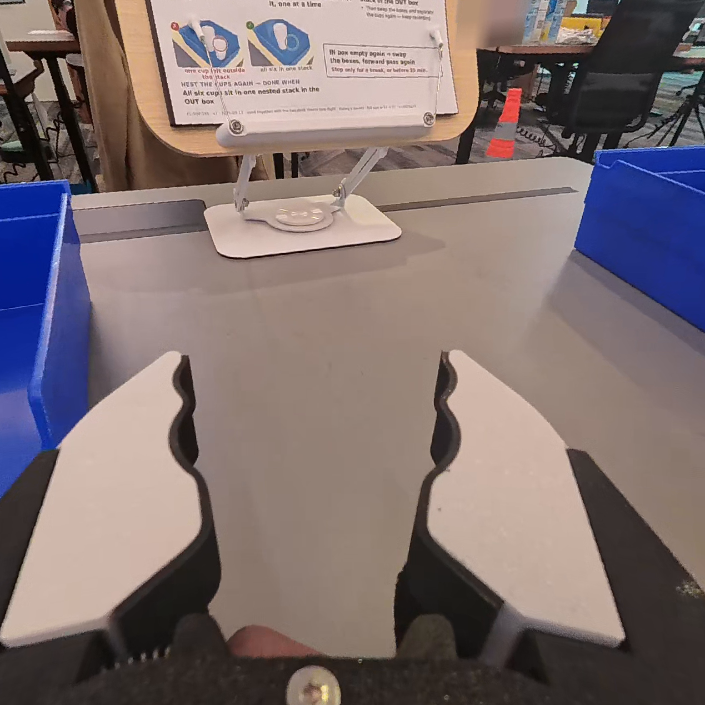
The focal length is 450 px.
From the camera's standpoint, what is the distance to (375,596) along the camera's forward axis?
0.208m

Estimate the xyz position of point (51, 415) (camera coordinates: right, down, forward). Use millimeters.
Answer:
(-127, 27, 177)

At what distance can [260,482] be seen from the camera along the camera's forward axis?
256 mm

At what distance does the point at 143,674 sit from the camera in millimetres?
46

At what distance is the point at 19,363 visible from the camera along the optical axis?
325 millimetres

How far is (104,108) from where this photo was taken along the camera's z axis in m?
1.436

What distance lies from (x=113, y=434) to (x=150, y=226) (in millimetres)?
539

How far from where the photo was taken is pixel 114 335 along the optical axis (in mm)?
364

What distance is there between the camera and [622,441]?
30.6 cm

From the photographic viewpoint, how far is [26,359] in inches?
12.97

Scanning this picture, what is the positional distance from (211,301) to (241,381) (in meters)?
0.124

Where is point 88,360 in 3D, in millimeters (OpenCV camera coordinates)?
(-208, 8, 335)

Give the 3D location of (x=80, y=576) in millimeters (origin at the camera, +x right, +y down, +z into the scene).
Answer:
(-40, 33, 60)

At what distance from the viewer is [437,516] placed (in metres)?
0.074
